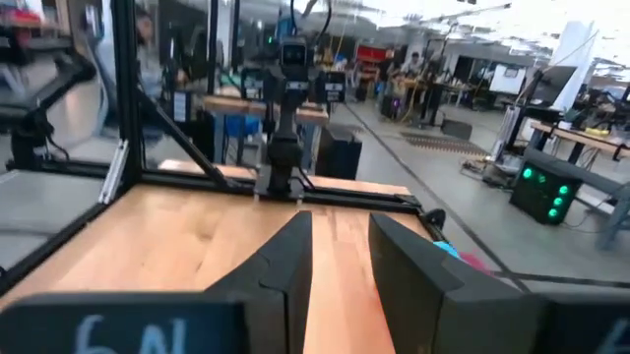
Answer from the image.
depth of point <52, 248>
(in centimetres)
Approx. 51.5 centimetres.
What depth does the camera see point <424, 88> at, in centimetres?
Approx. 448.6 centimetres.
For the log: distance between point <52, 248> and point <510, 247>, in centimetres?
Approx. 228.8 centimetres.
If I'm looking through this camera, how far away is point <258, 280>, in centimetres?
Approx. 6.2 centimetres.
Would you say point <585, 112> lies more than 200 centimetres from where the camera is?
Yes.
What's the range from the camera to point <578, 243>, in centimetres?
Approx. 222.2 centimetres.
